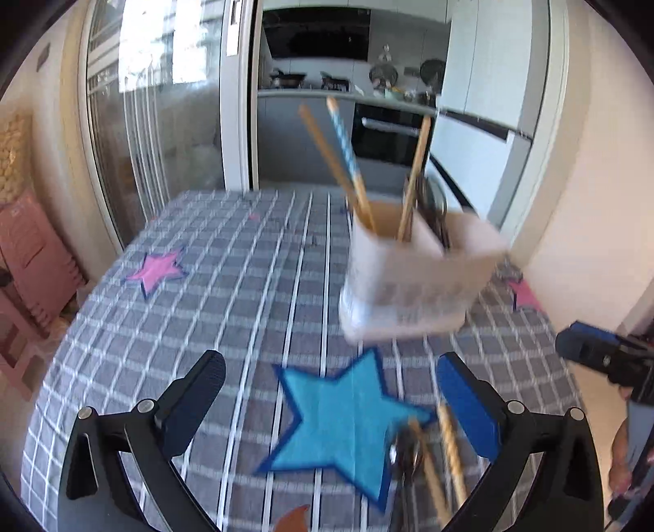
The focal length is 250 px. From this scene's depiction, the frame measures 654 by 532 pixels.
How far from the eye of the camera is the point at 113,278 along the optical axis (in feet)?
0.985

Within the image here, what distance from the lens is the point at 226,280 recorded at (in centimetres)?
32.1

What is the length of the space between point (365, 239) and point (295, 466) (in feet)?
0.640

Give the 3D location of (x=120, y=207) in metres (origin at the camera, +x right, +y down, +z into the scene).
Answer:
(-0.798, -0.276, 0.688)

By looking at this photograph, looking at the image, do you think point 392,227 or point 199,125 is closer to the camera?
point 392,227

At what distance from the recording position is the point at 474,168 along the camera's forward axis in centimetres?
66.3

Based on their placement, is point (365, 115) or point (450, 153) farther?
point (365, 115)

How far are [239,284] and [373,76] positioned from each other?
228.4cm

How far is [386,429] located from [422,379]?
6.8cm

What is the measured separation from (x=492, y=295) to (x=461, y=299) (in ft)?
0.505

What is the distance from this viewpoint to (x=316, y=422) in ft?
0.655

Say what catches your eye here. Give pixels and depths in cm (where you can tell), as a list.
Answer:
- sliding glass door (164,123)
- worktop (204,307): 28.3 cm
- blue star (348,418): 20.4 cm
- pale plastic utensil holder (417,282): 21.0 cm

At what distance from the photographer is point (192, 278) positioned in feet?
1.044

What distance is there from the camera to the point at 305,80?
68.35 inches

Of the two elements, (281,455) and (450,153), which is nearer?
(281,455)

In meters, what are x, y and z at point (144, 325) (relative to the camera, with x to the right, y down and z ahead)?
(-0.231, 0.056, 0.250)

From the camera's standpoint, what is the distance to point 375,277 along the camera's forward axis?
8.10 inches

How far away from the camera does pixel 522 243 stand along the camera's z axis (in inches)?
17.50
